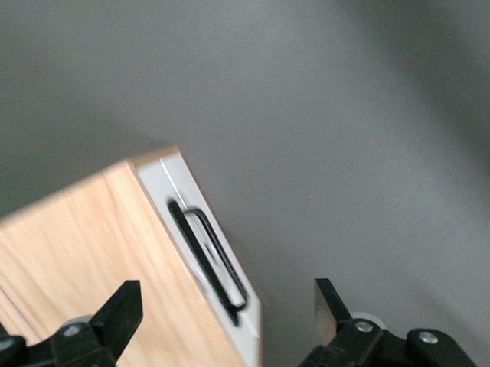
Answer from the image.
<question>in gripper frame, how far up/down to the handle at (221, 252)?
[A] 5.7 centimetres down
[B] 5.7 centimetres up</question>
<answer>A</answer>
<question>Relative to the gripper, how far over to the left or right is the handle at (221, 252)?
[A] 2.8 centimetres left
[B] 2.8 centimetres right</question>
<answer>A</answer>
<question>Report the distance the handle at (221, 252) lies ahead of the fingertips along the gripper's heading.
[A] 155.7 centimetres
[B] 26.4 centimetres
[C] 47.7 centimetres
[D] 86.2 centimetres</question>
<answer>B</answer>
